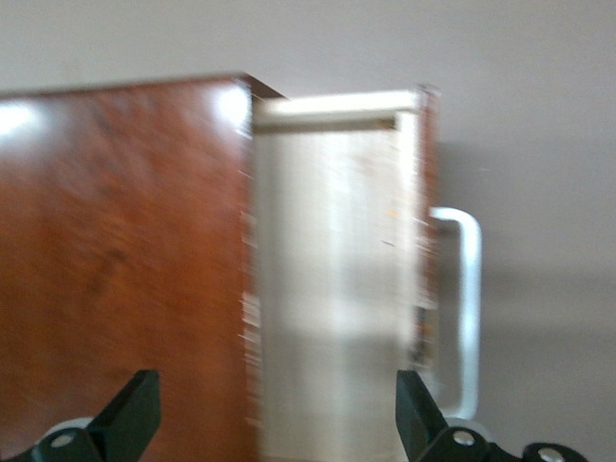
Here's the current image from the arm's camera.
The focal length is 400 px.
Prompt: How far is the pale tray located at column 332, row 284 from the tool's pointing line, up or down, in the wrist camera image?
Response: It's 0.4 centimetres up.

Prompt: Depth reading at the pale tray located at column 332, row 284?
Response: Estimated at 31.8 centimetres.

Prompt: Relative to my fingertips, how far to the side is the pale tray located at column 332, row 284?
Response: 3.2 centimetres to the right, more or less.

Prompt: Is the gripper to the left of the white bar handle located at column 467, row 306 in the image? Yes or no?
Response: Yes.

